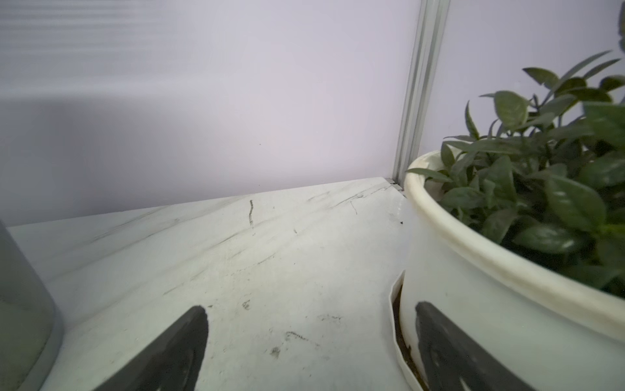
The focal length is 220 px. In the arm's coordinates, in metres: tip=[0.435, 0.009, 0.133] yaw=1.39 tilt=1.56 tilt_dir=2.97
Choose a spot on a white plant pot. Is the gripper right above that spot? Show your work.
White plant pot: at (548, 325)
Spot straight below the gripper: below the picture
Offset right in the picture ≈ 0.098 m
Offset up in the picture ≈ -0.006 m, after correcting for the viewing angle (in raw pixels, the point is above the landing spot)
Picture right, in the arm's axes = (cos(yaw), sin(yaw)) = (cos(1.39), sin(1.39)) = (0.180, 0.984)
Picture up, in the arm's axes = (-sin(yaw), cos(yaw)) = (-0.984, 0.180)
Move = offset right · picture right + offset up · picture up = 0.098 · (0.180, 0.984) + (-0.006) · (-0.984, 0.180) = (0.024, 0.095) m
New position = tip + move = (0.435, 0.009) + (0.024, 0.095) = (0.459, 0.104) m
Length of the move = √(0.024² + 0.095²) = 0.098 m
Lined up (within 0.02 m)? 0.098 ≥ 0.02, so no
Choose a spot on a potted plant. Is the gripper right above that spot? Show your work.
Potted plant: at (517, 194)
Spot straight below the gripper: below the picture
Offset right in the picture ≈ 0.112 m
Offset up in the picture ≈ 0.040 m
Picture right, in the arm's axes = (cos(yaw), sin(yaw)) = (cos(1.39), sin(1.39)) = (0.180, 0.984)
Picture up, in the arm's axes = (-sin(yaw), cos(yaw)) = (-0.984, 0.180)
Move = offset right · picture right + offset up · picture up = 0.112 · (0.180, 0.984) + 0.040 · (-0.984, 0.180) = (-0.019, 0.117) m
New position = tip + move = (0.435, 0.009) + (-0.019, 0.117) = (0.416, 0.126) m
Length of the move = √((-0.019)² + 0.117²) = 0.119 m
Lined up (within 0.02 m)? 0.119 ≥ 0.02, so no
